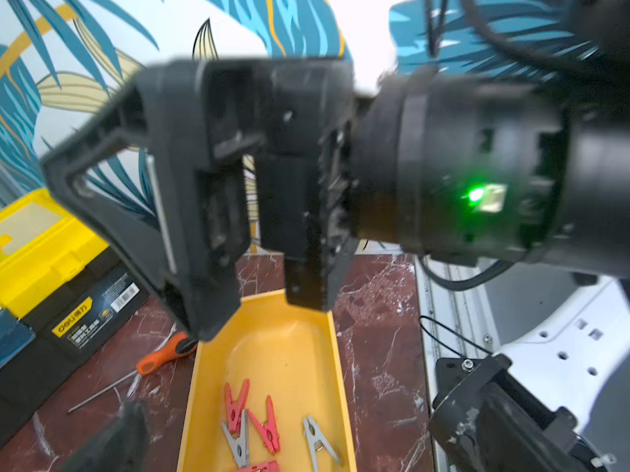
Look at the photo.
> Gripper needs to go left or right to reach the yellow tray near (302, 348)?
left
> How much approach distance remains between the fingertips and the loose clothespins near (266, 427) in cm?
17.0
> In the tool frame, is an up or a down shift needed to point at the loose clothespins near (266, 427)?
down
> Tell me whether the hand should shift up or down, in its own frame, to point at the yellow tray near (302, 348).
down
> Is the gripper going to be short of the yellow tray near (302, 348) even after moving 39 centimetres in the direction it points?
No
